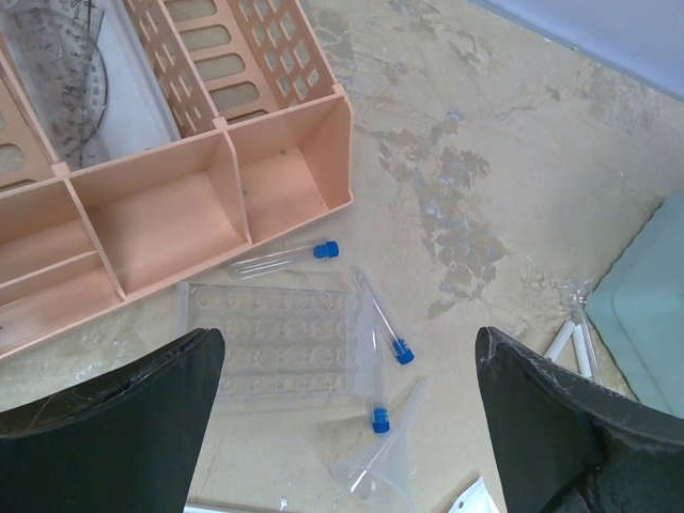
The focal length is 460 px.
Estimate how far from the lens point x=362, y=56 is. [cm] I'd say 41.0 centimetres.
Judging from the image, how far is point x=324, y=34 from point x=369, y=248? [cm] 18.9 centimetres
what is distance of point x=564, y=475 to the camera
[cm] It's about 7.9 centimetres away.
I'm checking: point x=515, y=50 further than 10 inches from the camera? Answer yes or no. Yes
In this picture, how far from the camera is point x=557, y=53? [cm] 52.8 centimetres.
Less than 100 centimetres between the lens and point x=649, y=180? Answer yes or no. Yes
